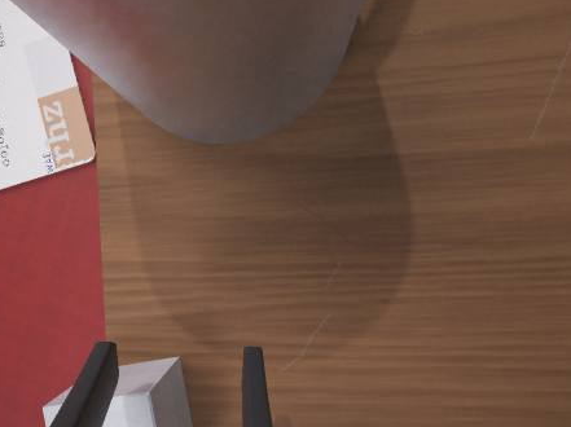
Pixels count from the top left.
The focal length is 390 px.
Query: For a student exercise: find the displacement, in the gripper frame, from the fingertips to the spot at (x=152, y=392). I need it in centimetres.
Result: 0.9 cm to the left, 1.5 cm down, 0.5 cm forward
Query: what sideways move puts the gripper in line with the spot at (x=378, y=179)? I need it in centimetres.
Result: 5.8 cm to the right
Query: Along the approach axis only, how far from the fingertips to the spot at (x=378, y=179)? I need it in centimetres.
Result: 4.8 cm
